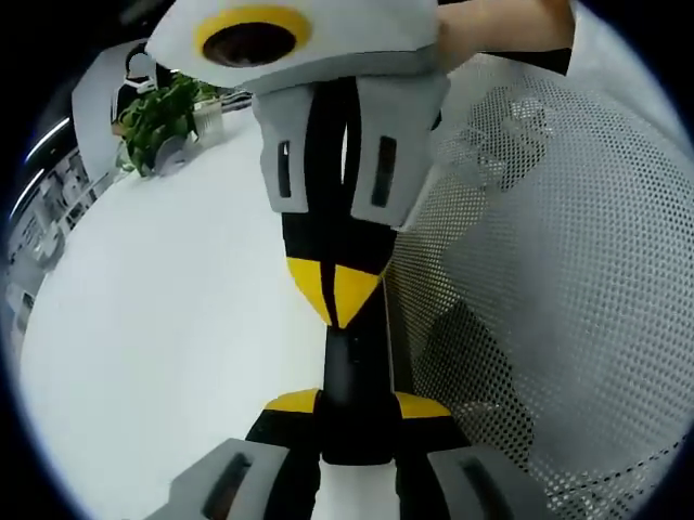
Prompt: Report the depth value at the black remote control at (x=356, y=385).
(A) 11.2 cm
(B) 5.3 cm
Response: A

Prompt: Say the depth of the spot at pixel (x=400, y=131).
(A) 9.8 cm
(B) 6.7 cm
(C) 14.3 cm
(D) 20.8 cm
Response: B

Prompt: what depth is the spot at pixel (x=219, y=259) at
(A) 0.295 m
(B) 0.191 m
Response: B

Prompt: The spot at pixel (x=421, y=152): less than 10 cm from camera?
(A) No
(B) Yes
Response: B

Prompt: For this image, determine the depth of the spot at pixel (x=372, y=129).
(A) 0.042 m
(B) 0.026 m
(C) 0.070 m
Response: C

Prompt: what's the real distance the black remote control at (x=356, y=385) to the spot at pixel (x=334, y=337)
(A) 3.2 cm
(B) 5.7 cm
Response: A

